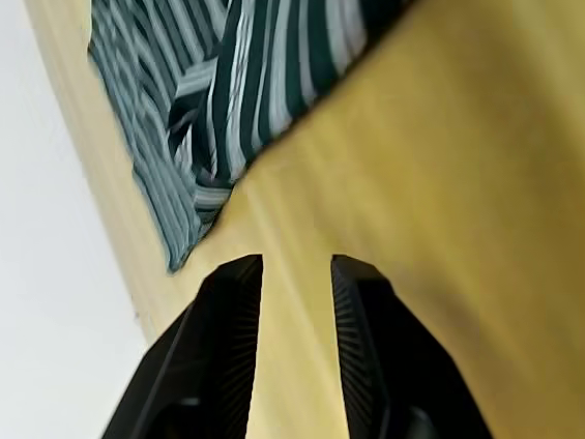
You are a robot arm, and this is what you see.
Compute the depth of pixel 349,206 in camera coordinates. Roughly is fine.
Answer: 6 in
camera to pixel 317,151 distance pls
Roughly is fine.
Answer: 6 in
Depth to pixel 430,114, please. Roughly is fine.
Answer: 4 in
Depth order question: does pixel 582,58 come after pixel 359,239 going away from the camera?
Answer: Nope
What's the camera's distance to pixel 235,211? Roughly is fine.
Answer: 9 in
